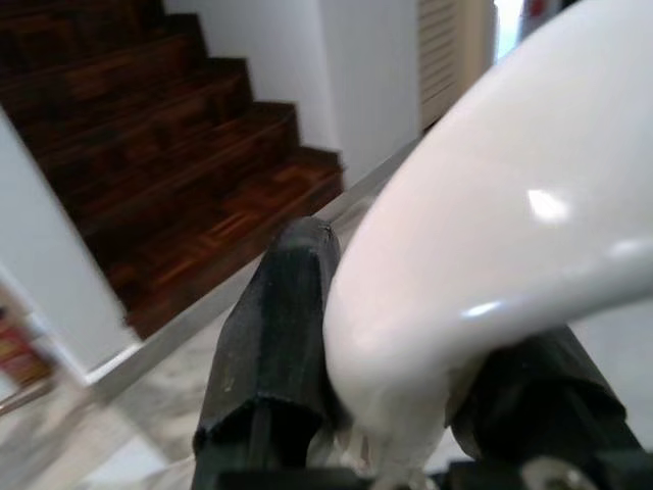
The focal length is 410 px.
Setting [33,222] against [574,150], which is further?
[33,222]

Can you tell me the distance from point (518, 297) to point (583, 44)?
0.137ft

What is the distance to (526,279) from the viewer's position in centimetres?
6.6

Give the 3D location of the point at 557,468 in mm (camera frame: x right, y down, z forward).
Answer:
(36, 35, 65)

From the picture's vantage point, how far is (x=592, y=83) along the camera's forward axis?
0.063m

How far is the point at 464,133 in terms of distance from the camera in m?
0.077

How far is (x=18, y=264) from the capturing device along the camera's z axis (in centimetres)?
84.5

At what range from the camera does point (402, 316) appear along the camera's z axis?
7.4 centimetres

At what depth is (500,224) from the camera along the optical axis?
0.223ft

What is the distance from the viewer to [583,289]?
2.53 inches

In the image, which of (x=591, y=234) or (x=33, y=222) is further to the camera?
(x=33, y=222)

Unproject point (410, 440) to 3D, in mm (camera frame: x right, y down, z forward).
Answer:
(15, 36, 76)

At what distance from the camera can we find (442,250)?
73 mm

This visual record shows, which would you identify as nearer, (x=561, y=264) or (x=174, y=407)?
(x=561, y=264)

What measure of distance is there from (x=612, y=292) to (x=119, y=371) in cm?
115.3

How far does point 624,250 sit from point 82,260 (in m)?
1.038

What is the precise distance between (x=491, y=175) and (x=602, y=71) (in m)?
0.022

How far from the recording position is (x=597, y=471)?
66 mm

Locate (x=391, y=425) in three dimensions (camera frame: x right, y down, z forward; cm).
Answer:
(1.1, 3.2, 7.3)
